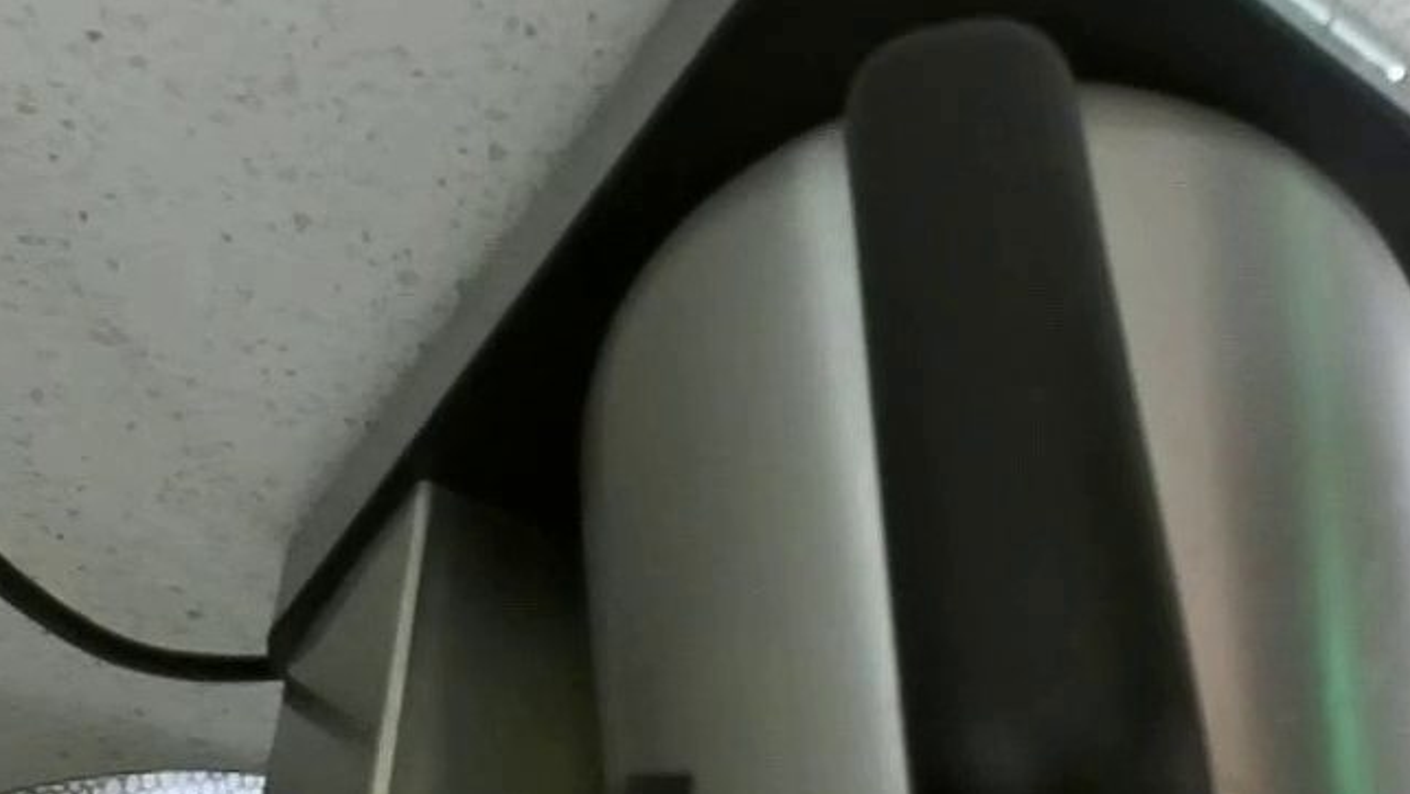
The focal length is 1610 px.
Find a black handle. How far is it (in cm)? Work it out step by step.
Pixel: (1051, 711)
Edge pixels: (890, 570), (1161, 531)
Span in the image = sqrt((1161 - 890)^2 + (570 - 531)^2) = 274 px
True span: about 2.7 cm
Depth = focal length * true span / span in the image = 1610 * 2.7 / 274 = 15.9 cm
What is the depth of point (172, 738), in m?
0.466
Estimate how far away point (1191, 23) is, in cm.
25.0
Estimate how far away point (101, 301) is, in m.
0.336
